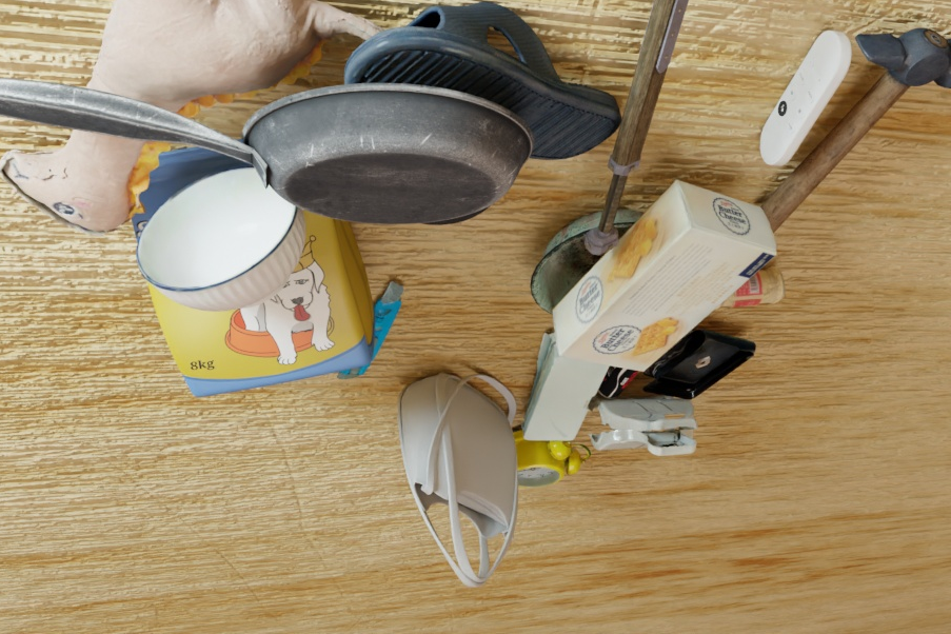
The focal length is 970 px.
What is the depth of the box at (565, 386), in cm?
110.9
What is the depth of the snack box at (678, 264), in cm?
88.9
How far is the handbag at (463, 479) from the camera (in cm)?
106.1
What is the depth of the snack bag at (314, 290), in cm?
79.1
